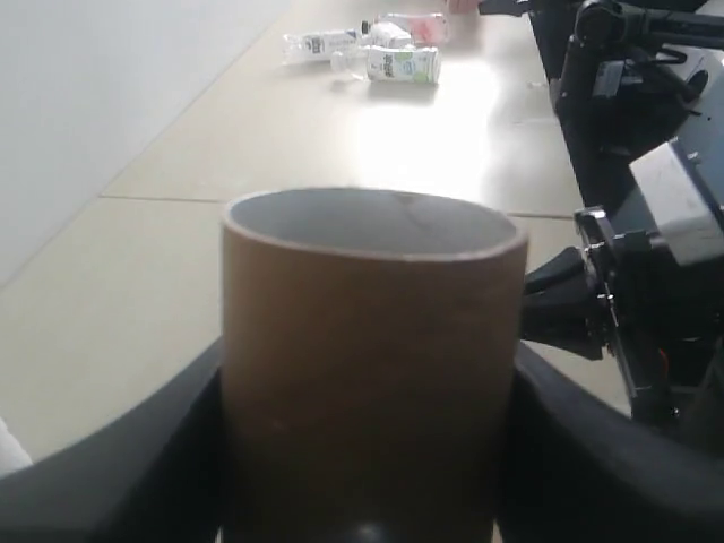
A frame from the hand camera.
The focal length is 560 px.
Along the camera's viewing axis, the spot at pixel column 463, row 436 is 0.07 m out.
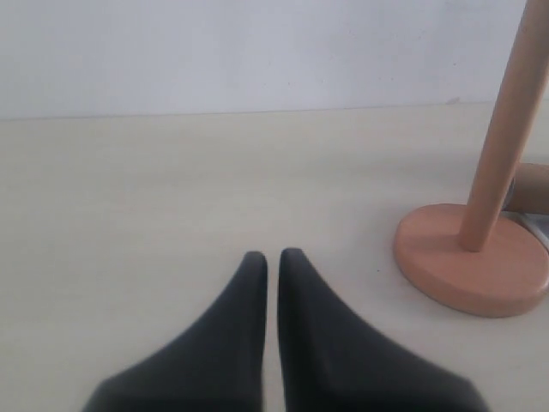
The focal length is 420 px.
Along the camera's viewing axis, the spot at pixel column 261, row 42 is 0.61 m out.
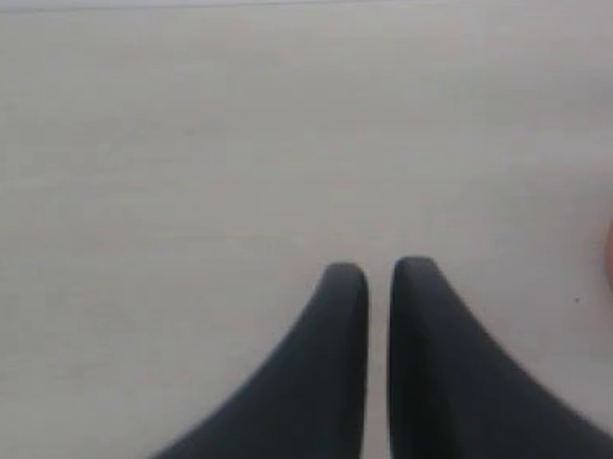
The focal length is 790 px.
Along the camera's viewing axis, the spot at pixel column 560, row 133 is 0.47 m out.
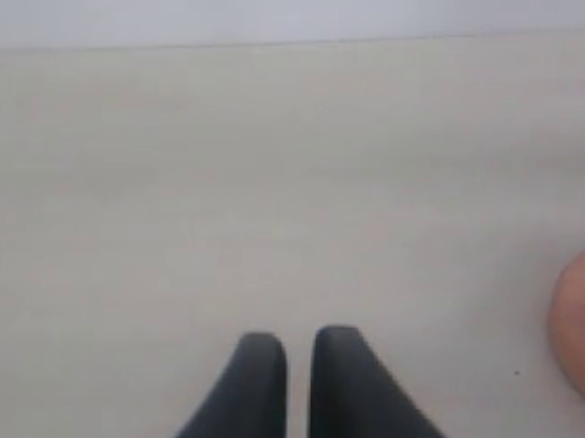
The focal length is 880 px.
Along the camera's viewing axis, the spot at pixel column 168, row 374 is 0.37 m out.
